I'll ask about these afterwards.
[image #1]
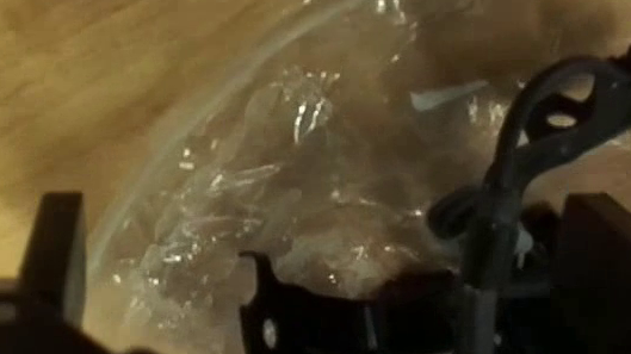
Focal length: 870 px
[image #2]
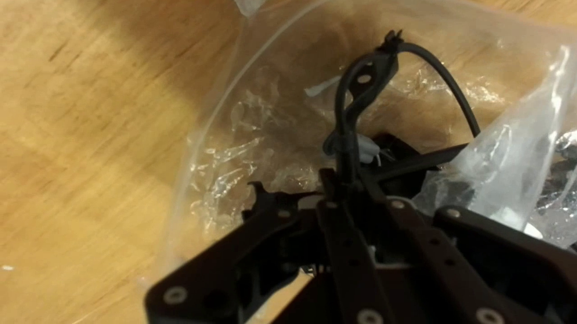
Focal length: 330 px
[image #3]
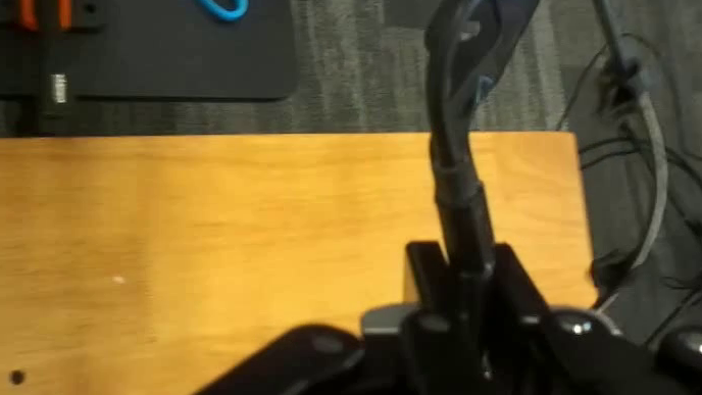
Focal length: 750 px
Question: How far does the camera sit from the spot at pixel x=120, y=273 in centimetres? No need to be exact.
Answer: It's roughly 50 centimeters from the lens.

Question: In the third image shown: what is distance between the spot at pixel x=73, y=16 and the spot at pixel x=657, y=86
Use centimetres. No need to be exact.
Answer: It's about 189 centimeters.

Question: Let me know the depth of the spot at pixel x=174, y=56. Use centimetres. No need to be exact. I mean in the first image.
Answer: Depth: 21 centimeters.

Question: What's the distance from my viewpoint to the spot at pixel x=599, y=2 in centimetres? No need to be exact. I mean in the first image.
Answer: About 23 centimeters from the camera.

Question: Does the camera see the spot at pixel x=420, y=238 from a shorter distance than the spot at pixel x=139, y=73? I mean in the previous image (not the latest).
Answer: Yes

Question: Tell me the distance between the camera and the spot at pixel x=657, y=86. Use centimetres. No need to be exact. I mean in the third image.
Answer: Its depth is about 209 centimeters.

